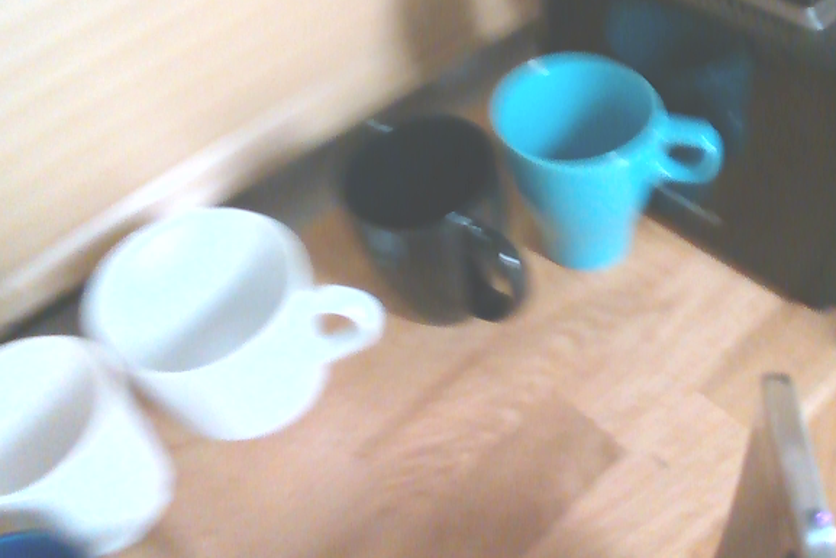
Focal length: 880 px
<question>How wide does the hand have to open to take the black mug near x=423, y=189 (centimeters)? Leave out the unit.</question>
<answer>7.0</answer>
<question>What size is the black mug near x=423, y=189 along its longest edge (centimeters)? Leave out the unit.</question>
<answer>10.8</answer>
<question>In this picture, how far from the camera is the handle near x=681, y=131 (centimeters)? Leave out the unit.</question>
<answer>43.4</answer>
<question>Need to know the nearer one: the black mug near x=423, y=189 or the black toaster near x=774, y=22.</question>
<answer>black toaster</answer>
